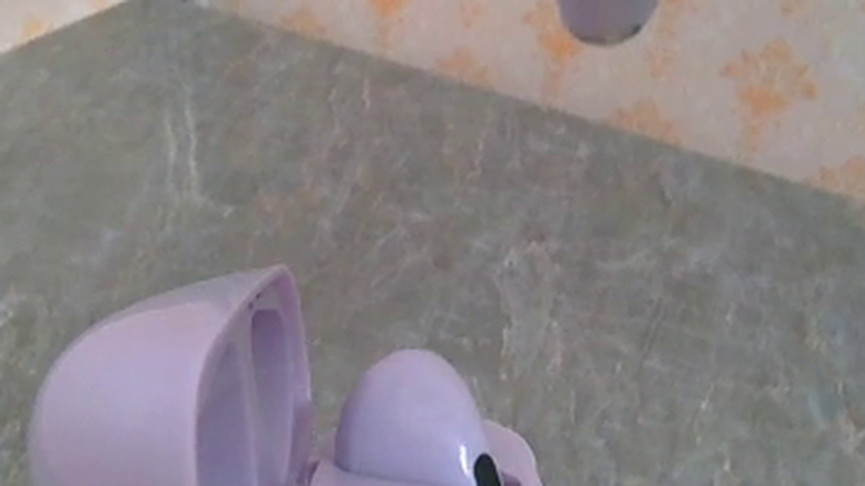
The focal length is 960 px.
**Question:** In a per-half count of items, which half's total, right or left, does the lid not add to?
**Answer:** Right.

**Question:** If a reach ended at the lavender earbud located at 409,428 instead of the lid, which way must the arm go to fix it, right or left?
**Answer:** Left.

